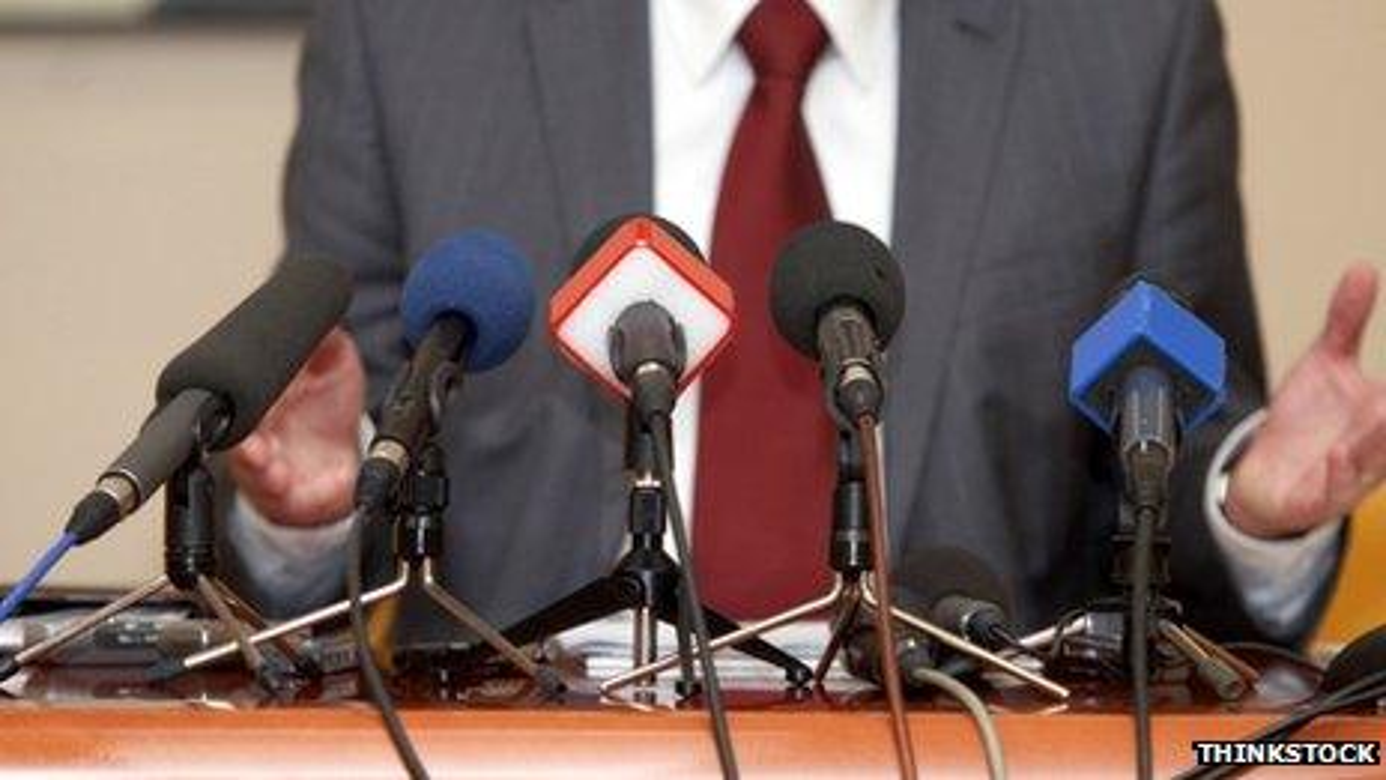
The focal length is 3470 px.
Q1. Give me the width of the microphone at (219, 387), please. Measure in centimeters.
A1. 4.7 centimeters or so.

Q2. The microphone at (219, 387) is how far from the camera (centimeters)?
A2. Approximately 156.4 centimeters.

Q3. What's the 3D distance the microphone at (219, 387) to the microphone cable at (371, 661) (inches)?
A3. Roughly 7.3 inches.

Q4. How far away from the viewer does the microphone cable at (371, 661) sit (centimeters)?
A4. Maybe 144.1 centimeters.

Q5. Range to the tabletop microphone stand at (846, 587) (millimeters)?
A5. It's about 1576 millimeters away.

